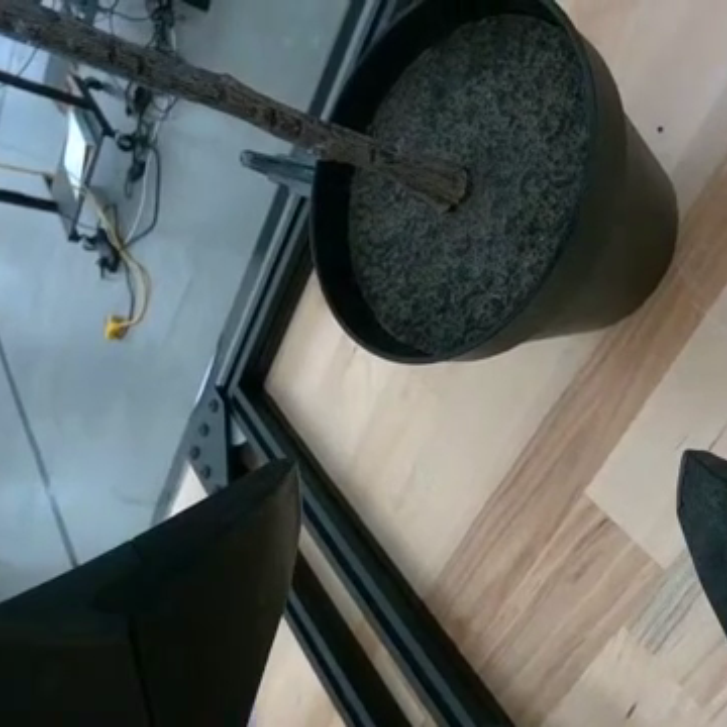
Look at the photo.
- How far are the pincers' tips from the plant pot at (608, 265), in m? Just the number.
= 0.120
